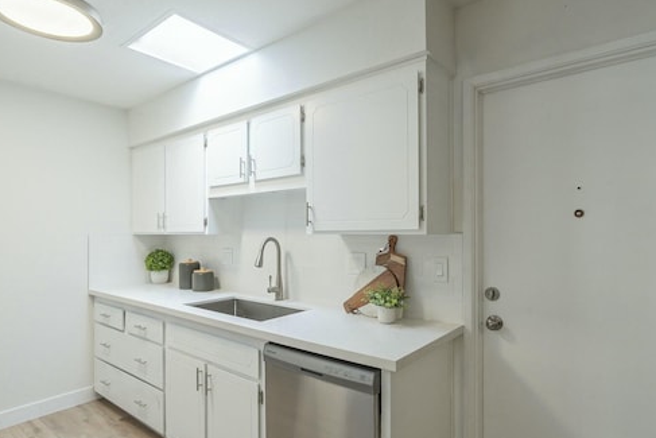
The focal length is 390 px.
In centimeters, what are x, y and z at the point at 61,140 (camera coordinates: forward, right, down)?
(302, -206, -59)

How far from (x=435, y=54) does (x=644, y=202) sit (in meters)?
1.01

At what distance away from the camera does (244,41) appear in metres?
2.23

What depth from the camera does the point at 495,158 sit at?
184cm

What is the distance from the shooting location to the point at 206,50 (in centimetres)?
241

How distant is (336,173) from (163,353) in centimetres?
154

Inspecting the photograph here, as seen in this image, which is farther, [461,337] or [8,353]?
[8,353]

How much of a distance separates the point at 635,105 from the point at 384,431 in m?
1.56

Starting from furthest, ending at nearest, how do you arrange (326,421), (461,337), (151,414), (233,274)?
(233,274) → (151,414) → (461,337) → (326,421)

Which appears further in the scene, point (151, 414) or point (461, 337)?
point (151, 414)

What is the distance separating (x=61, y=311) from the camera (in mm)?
2941

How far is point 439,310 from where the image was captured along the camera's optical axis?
74.7 inches

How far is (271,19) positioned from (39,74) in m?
1.78

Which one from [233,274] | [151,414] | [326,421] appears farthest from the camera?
[233,274]

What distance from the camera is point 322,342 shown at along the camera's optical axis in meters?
1.55

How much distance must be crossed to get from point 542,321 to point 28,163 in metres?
3.43

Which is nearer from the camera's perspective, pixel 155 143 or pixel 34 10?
pixel 34 10

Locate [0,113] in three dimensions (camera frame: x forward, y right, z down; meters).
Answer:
(2.73, -2.27, -0.72)

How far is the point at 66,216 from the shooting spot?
3.02 meters

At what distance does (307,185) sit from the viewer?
2.08m

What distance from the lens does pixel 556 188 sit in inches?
66.1

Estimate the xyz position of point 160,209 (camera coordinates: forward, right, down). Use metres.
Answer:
(3.10, -1.33, -0.07)

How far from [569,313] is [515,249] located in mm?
337
